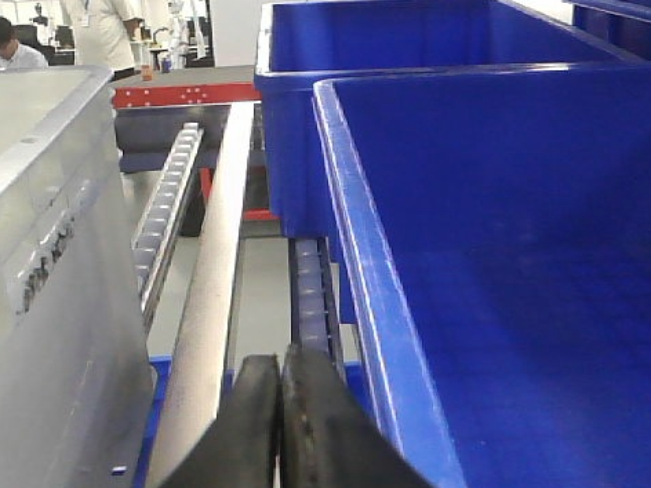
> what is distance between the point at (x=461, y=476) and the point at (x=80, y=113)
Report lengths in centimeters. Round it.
24 cm.
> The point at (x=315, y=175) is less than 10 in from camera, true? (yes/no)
No.
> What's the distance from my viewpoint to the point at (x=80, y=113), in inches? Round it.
13 in.
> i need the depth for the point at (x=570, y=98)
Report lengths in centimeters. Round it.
58 cm.
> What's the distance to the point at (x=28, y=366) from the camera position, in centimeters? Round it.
26 cm.
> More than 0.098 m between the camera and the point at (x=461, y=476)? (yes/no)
Yes.
